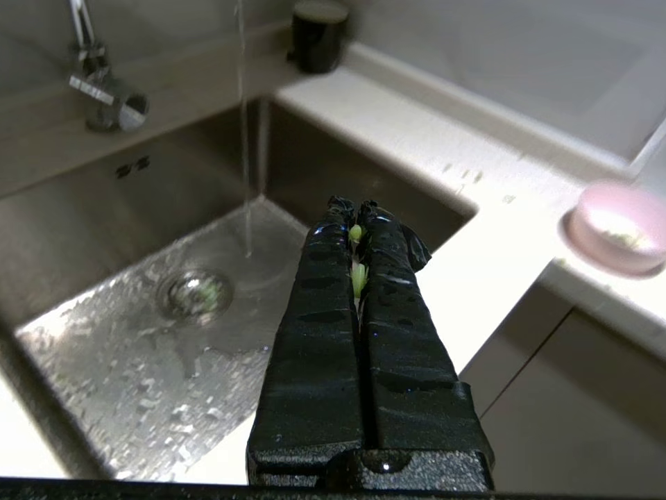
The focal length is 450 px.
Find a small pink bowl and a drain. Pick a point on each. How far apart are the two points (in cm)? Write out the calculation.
Small pink bowl: pixel (628, 230), depth ≈ 56.5 cm
Drain: pixel (196, 290), depth ≈ 72.1 cm
Gap across the image ≈ 58.6 cm
Depth gap = 72.1 − 56.5 = 15.6 cm
Total distance = √(gap across the image² + depth gap²) = √(58.6² + 15.6²) = 60.6 cm
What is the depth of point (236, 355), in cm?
65.2
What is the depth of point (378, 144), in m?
0.643
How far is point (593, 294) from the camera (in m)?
0.511
